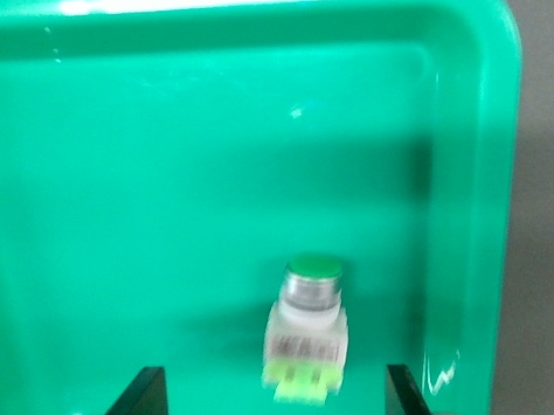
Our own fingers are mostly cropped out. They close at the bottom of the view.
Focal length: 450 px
> Is it an upward or downward move in the gripper's image to point at the green tray at (144,140)?
up
> To get my fingers lined up with the green tray at (144,140), which way and how far do I move sideways? [metres] Round it. Number only. Positive means left.
0.06
> Question for the scene: gripper goes 0.02 m ahead in its facing direction — is the green tray at (144,140) still beyond it?
yes
